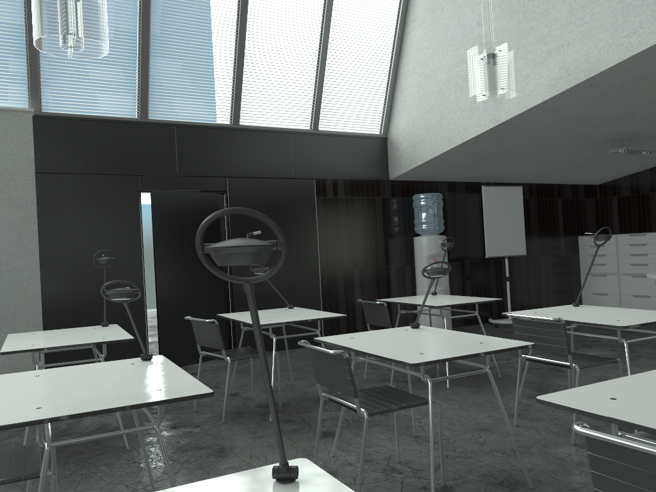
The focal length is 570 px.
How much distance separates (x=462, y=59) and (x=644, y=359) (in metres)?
3.45

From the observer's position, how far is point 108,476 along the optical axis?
297cm

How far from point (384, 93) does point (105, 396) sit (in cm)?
589

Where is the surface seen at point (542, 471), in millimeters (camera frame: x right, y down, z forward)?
(1051, 1107, 2785)

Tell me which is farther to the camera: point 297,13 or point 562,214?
point 562,214

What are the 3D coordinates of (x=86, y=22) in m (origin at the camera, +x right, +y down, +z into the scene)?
(-1.23, -1.14, 2.89)

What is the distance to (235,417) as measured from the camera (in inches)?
155

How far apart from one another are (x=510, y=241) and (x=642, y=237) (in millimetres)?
1933

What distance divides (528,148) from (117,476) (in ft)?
18.0

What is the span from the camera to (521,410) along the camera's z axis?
3.78m

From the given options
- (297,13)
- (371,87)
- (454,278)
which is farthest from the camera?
(454,278)

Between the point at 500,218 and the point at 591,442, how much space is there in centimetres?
652

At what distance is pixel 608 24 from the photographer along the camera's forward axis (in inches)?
179

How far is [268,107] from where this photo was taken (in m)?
6.49

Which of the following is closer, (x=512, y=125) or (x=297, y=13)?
(x=512, y=125)

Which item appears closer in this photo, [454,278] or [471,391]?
[471,391]

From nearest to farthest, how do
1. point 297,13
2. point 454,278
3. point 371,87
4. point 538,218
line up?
point 297,13, point 371,87, point 454,278, point 538,218

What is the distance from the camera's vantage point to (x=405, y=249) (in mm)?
7320

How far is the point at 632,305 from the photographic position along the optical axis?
8.08 metres

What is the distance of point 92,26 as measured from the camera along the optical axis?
9.56 ft

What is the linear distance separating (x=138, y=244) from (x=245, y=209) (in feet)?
17.1

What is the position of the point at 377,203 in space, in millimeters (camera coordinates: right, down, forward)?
(616, -536, 7144)

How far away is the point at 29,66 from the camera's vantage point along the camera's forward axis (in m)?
5.27
